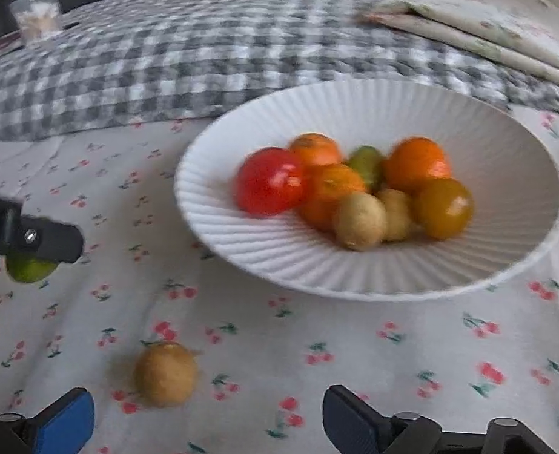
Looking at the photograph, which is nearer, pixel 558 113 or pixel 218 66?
pixel 558 113

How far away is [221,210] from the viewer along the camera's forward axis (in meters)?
0.232

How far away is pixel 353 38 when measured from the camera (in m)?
0.376

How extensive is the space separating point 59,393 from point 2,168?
309mm

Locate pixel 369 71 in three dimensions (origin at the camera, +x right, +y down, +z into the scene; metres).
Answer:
(0.075, -0.128, 0.351)

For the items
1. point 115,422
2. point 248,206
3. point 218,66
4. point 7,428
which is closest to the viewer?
point 7,428

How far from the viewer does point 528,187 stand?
0.220 meters

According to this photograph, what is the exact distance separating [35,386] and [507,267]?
22.2cm

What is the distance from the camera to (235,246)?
0.199 meters

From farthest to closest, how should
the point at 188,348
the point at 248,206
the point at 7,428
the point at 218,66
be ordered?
1. the point at 218,66
2. the point at 248,206
3. the point at 188,348
4. the point at 7,428

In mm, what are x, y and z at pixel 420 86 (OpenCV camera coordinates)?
(104, -103, 308)

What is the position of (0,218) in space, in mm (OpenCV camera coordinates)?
(-88, -5, 124)

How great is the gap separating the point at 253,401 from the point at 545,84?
33.5 centimetres

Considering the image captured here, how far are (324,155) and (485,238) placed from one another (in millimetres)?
103

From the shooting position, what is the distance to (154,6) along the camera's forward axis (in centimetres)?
62.3

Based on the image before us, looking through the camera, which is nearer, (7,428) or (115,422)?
(7,428)

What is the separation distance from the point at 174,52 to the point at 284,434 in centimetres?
35.2

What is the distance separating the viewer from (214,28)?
16.19 inches

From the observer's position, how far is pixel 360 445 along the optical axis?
99 mm

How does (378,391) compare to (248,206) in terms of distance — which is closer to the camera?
(378,391)

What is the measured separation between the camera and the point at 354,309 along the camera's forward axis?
21.0 cm

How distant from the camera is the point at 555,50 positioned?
1.089ft

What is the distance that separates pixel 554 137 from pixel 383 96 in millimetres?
134
